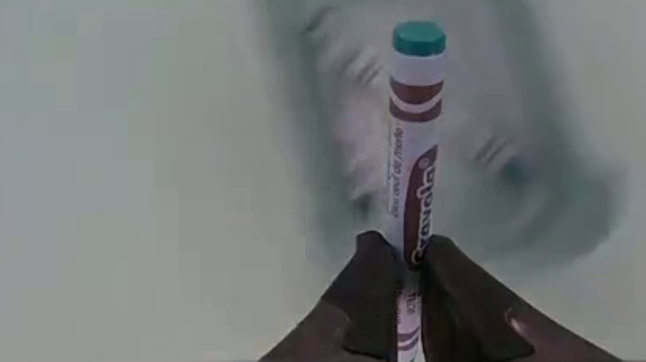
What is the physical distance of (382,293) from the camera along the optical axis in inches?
3.05

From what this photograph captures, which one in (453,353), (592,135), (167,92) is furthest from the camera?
(167,92)

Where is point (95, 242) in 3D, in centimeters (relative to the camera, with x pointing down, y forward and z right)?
(2.8, 24.1, -10.3)

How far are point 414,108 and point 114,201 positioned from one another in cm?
19.5

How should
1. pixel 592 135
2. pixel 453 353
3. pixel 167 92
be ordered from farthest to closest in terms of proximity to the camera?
pixel 167 92 > pixel 592 135 > pixel 453 353

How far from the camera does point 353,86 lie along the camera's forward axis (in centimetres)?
22.5

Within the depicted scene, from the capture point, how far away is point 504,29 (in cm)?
21.7

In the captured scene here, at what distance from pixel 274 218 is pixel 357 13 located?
0.324 ft

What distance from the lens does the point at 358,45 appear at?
227 mm

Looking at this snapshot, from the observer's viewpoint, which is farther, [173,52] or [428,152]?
[173,52]

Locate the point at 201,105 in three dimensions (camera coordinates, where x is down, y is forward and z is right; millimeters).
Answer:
(-35, 240, -55)

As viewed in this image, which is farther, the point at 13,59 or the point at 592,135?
the point at 13,59

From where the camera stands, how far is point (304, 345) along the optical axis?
0.063 meters

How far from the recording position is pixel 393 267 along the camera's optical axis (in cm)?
8.7

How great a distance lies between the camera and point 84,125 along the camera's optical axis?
24.8 cm

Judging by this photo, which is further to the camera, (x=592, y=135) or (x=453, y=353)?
(x=592, y=135)

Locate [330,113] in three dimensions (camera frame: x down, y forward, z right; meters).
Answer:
(-0.030, 0.224, 0.003)

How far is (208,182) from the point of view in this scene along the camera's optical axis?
0.774 feet

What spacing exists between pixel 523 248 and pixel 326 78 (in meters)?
0.112

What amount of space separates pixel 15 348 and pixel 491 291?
0.241 m

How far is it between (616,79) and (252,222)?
17.1 centimetres

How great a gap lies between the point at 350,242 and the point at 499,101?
0.088m

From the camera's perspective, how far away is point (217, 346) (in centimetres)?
22.8
